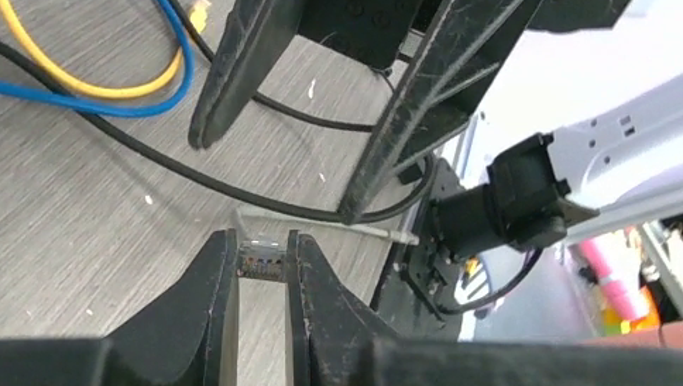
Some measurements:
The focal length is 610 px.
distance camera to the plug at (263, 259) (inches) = 5.4
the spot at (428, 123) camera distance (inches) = 7.8
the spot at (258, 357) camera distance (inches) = 15.1
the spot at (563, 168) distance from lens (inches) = 20.8
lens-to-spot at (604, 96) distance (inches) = 32.9
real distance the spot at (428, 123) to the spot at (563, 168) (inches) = 14.4
